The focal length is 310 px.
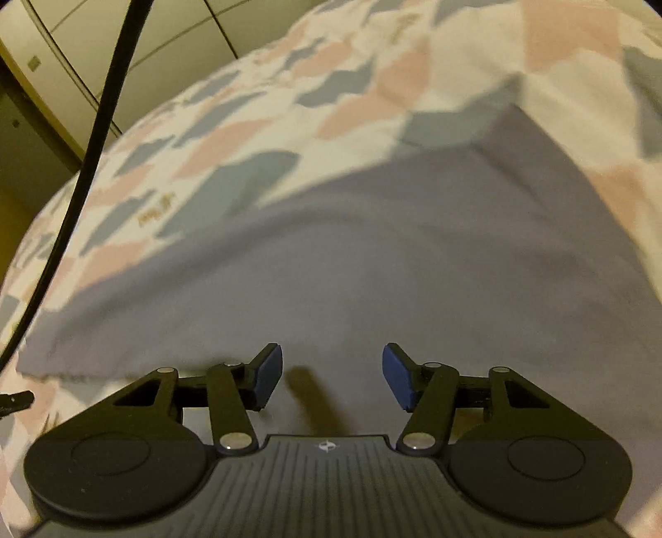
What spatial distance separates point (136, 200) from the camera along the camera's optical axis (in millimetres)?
426

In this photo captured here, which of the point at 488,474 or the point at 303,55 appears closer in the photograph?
the point at 488,474

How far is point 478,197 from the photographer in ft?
0.689

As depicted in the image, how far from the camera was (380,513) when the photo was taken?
0.130 ft

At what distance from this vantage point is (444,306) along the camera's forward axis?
0.177m

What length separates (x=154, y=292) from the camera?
0.285 meters

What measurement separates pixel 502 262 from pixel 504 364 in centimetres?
6.7

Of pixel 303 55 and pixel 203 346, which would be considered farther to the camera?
pixel 303 55

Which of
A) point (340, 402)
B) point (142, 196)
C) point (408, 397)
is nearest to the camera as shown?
point (408, 397)

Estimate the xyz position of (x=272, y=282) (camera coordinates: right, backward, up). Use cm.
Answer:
(-4.7, -23.3, 0.3)

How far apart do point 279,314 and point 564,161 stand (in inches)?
10.08

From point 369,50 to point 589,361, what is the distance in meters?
0.525

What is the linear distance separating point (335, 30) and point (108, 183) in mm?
619

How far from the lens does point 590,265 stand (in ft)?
0.496

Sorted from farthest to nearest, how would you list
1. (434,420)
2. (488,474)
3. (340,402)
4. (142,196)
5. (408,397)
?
(142,196), (340,402), (408,397), (434,420), (488,474)

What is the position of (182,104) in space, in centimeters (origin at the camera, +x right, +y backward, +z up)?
(-41.9, -66.8, 49.8)

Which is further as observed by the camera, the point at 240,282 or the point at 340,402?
the point at 240,282

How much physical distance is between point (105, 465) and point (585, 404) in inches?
7.83

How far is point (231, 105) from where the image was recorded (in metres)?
0.499

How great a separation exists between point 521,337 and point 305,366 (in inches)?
5.13

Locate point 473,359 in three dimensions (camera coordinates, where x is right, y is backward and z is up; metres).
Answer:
(0.076, -0.155, -0.040)

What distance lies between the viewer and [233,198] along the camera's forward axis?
0.315 meters

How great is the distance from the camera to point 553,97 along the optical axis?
7.23 inches
